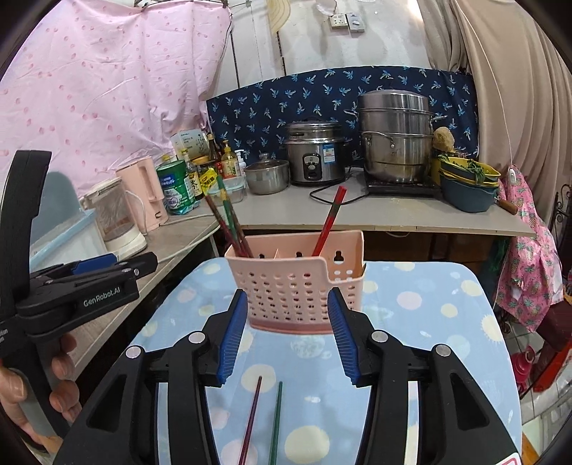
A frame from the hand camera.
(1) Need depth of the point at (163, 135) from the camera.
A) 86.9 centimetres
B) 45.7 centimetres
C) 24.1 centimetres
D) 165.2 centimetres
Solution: A
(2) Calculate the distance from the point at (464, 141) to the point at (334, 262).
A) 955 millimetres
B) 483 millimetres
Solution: A
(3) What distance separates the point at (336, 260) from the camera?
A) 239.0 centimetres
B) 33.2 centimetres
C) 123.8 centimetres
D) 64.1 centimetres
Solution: B
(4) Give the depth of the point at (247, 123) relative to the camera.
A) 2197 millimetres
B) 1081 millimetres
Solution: B
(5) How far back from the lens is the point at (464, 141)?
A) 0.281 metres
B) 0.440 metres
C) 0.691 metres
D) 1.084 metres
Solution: C
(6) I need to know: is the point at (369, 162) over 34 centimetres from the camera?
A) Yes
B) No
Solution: A
